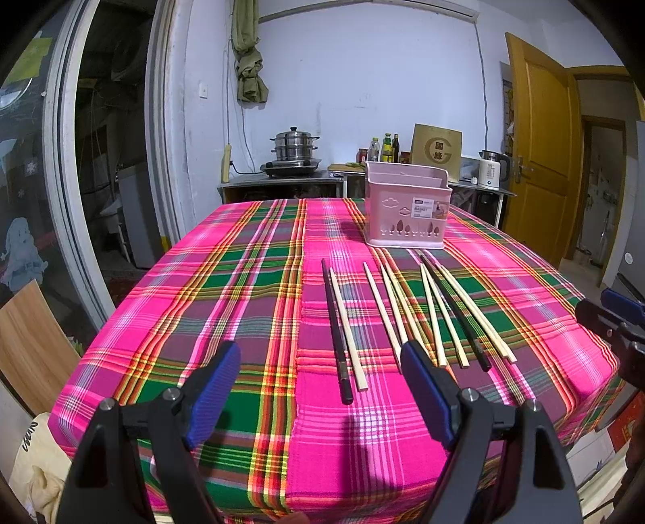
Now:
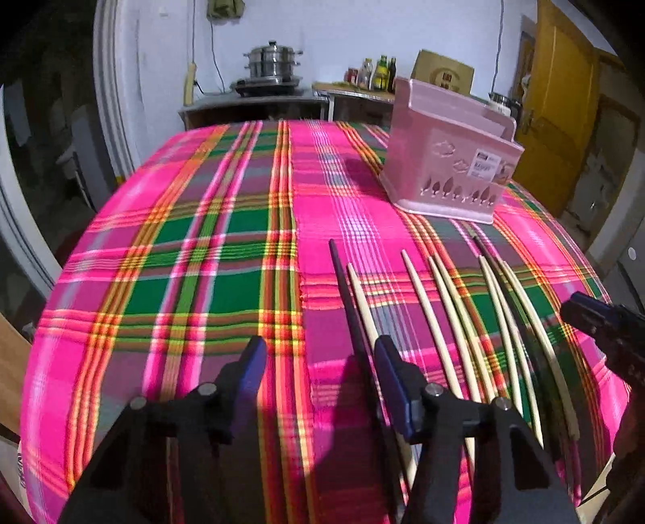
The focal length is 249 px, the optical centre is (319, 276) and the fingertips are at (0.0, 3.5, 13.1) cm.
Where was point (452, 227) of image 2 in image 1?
[406, 252]
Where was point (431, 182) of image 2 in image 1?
[388, 225]
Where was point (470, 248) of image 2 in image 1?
[415, 260]
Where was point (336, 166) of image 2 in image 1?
[335, 226]
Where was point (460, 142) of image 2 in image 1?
[401, 195]
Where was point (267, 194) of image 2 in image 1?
[289, 241]
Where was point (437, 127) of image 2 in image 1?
[384, 190]
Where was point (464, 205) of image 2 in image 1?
[416, 238]
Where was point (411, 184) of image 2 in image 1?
[374, 229]
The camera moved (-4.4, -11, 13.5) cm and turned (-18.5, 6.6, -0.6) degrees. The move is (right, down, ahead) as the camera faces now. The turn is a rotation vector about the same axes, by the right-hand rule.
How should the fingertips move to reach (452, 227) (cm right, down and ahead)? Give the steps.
In image 1: (406, 252)
Lens distortion: too large to triangulate
Estimated depth ~ 23.4 cm
Right of the camera ~ 14.3 cm
Down from the camera ~ -5.2 cm
Offset = (right, down, depth) - fingertips = (14.3, -5.2, 23.4) - (0.0, 3.5, 13.1) = (14.3, -8.7, 10.3) cm
Between the fingers? no
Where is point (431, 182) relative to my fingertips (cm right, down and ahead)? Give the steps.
In image 1: (388, 225)
Lens distortion: too large to triangulate
Estimated depth ~ 22.3 cm
Right of the camera ~ 11.5 cm
Down from the camera ~ -9.7 cm
Offset = (right, down, depth) - fingertips = (11.5, -9.7, 22.3) - (0.0, 3.5, 13.1) = (11.5, -13.2, 9.2) cm
Between the fingers? no
